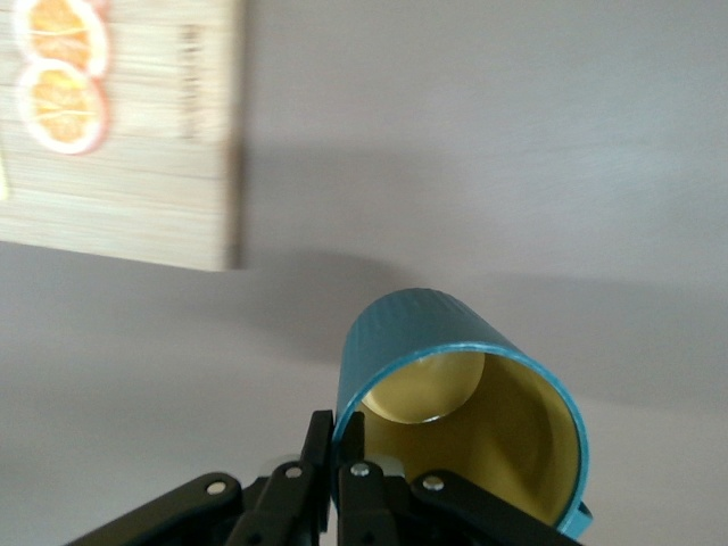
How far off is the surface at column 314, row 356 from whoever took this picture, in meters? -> approx. 0.328 meters
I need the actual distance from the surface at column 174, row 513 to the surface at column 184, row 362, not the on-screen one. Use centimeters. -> approx. 26.8 centimeters
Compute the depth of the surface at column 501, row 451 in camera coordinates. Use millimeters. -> approx. 190 millimeters
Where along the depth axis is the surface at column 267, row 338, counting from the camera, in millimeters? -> approx. 331 millimeters
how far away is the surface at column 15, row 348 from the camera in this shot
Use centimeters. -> approx. 36.6 centimeters
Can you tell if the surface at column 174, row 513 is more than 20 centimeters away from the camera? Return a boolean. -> false
